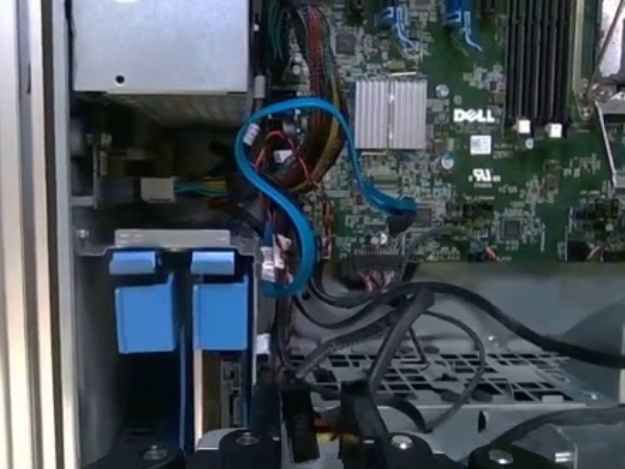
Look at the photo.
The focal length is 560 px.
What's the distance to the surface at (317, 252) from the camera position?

13.9 in.

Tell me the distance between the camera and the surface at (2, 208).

13.4 in.

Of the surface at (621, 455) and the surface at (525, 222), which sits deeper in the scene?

The surface at (525, 222).

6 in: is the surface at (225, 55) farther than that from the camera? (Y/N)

Y.

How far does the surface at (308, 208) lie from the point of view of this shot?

13.6 in.

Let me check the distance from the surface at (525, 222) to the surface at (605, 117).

3.3 in.

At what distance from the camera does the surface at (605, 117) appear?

14.6 in.

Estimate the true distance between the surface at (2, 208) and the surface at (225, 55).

8.9 in.

